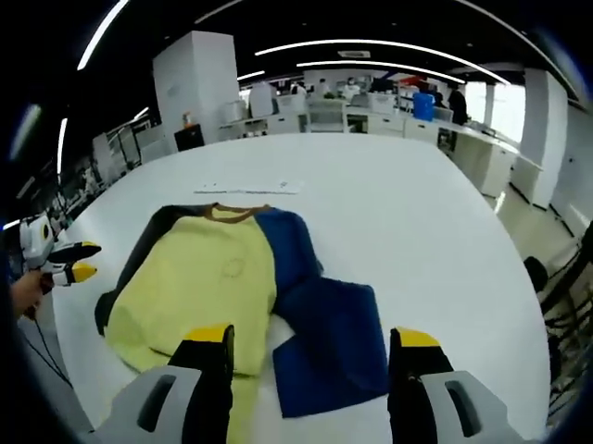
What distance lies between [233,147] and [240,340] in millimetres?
828

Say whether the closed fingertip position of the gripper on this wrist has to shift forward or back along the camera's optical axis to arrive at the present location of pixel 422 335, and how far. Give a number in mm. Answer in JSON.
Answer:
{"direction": "back", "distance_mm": 46}

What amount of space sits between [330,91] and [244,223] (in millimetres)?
5745

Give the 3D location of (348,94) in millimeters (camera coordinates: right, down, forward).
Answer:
(1006, -3460, 3744)

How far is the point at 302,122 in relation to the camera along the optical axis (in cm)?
199.5

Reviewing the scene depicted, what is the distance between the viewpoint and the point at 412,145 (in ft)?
2.04

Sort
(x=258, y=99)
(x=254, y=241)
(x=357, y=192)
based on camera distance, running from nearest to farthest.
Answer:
(x=254, y=241), (x=357, y=192), (x=258, y=99)

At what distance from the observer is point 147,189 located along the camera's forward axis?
0.57 meters

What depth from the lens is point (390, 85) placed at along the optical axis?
3.72 metres

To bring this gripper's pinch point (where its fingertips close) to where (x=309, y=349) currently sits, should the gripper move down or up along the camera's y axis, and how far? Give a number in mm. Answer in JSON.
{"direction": "down", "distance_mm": 39}

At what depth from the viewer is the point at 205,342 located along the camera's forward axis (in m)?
0.08

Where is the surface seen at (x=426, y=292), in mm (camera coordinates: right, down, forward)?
(136, 63, 188)

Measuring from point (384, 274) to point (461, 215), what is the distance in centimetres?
22.7

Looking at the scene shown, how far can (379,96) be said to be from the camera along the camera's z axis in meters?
1.59

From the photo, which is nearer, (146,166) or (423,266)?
(423,266)

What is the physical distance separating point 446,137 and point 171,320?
437.8cm

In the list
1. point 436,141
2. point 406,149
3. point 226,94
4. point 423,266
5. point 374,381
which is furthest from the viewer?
point 226,94

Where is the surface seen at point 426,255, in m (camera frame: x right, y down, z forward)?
(0.161, 0.024, 0.230)

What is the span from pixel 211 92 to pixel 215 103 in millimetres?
197

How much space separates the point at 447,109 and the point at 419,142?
117.91 inches

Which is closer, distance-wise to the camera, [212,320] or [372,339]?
[372,339]

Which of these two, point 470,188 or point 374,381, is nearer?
point 374,381

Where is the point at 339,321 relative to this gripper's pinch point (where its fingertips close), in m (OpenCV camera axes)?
(0.016, 0.014, 0.024)

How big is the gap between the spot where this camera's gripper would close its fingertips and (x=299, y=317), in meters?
0.05

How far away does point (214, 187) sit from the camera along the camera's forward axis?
451 millimetres

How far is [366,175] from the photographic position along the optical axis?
0.42m

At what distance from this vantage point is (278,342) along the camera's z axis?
162mm
